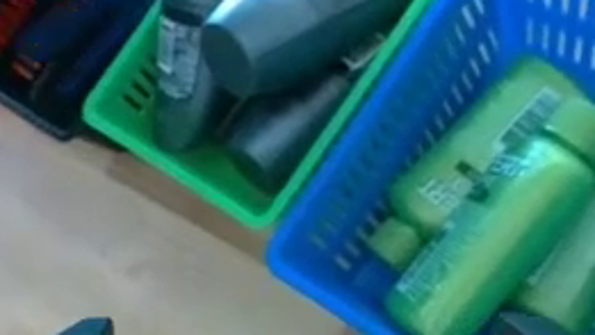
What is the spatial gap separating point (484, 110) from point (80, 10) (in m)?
0.237

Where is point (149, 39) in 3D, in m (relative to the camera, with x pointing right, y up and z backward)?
(-0.066, 0.056, -0.333)

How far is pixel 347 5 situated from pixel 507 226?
9.8 centimetres

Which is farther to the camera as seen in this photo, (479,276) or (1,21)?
(1,21)

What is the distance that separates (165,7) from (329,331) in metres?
0.151

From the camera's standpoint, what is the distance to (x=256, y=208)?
30.1cm

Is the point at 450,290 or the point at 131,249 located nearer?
the point at 450,290

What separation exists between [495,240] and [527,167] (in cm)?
2.7

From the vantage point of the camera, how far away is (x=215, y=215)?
0.348 metres

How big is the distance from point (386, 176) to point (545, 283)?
0.073 m

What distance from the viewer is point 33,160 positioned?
15.82 inches

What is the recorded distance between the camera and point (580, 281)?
0.257m

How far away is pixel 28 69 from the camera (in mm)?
409

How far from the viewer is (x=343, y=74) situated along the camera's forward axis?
0.986 feet

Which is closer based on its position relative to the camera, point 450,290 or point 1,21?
point 450,290

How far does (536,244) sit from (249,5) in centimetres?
12.8

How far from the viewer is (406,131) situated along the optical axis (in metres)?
0.293

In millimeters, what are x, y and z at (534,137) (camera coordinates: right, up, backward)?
(80, 10, -259)

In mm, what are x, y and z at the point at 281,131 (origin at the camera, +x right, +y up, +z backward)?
(-7, 14, -297)

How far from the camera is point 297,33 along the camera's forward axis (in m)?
0.269

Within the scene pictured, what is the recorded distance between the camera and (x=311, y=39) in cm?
27.2
